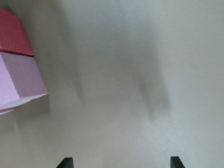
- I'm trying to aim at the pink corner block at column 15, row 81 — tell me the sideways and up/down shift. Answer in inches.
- Left 5.2in, up 3.0in
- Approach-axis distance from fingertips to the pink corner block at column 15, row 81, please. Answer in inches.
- 1.7in
